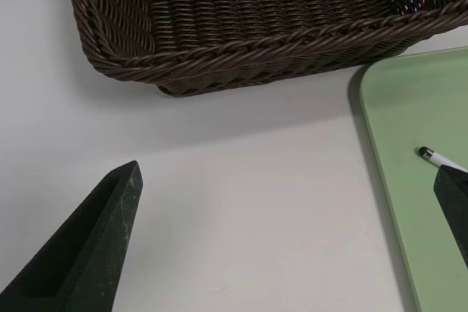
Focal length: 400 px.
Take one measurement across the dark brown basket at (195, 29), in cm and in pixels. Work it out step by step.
True span ≈ 26.0 cm
Opposite edges: (79, 29), (452, 29)
Span in the image = 452 - 79 = 373 px
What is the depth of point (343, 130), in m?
0.351
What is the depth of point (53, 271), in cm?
7.9
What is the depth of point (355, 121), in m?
0.354
